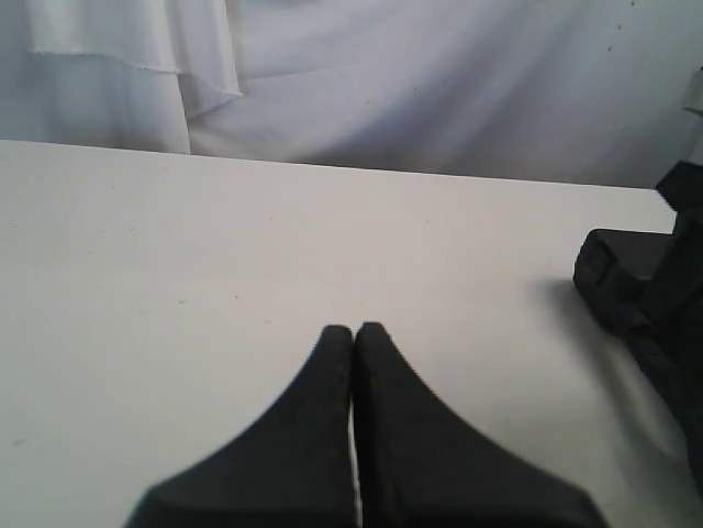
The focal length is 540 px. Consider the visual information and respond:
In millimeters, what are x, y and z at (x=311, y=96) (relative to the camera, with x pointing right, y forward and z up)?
(-61, 872, 230)

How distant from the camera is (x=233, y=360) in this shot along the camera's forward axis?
38.7 cm

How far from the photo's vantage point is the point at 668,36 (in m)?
0.81

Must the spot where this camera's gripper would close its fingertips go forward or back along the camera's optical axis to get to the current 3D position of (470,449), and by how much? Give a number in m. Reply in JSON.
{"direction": "back", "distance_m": 0.051}

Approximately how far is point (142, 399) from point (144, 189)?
316 mm

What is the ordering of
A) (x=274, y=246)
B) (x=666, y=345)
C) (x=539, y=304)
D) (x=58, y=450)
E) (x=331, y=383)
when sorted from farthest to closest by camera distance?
(x=274, y=246), (x=539, y=304), (x=666, y=345), (x=58, y=450), (x=331, y=383)

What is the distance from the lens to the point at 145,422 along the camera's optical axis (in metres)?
0.34

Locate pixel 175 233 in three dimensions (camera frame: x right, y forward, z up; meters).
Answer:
(-0.170, 0.531, 0.006)

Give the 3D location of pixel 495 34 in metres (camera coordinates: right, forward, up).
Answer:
(0.219, 0.814, 0.306)

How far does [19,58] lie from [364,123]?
0.53 metres

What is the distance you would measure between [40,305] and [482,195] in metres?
0.48

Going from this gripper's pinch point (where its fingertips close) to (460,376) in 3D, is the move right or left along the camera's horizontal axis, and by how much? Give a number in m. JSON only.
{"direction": "right", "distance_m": 0.078}

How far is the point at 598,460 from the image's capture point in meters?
0.34

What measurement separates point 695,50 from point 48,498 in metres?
0.95

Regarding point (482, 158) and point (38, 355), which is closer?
point (38, 355)

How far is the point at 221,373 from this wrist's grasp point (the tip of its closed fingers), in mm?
278

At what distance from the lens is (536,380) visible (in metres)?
0.39

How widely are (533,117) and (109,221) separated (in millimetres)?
659

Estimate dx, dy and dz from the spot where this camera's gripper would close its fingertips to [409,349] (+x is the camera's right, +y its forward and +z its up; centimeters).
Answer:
(4.4, 29.0, -5.1)

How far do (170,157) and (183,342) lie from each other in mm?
358

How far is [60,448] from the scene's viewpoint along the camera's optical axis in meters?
0.32

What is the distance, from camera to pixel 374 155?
90.4cm

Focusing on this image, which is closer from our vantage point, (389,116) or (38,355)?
(38,355)

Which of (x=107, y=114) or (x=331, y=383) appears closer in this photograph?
(x=331, y=383)

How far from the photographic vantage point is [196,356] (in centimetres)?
38.7

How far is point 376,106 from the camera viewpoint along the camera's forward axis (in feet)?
2.84

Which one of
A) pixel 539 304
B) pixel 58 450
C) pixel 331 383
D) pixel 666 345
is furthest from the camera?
pixel 539 304
